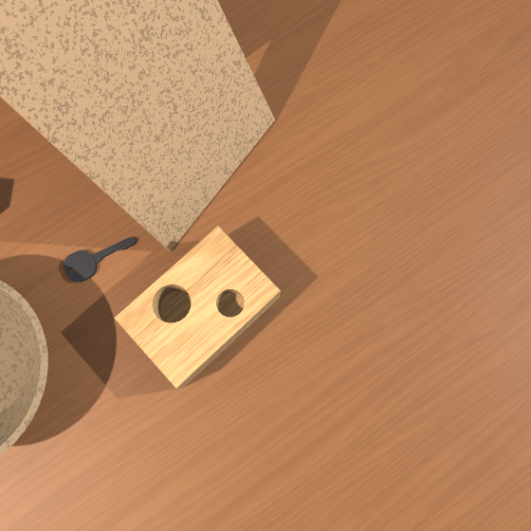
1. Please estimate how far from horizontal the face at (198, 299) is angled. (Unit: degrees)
around 0 deg
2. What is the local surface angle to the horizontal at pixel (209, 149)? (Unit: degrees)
around 65 deg
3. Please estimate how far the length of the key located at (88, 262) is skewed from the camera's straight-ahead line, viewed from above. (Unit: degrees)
around 63 deg
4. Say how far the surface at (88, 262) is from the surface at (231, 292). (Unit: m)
around 0.103 m
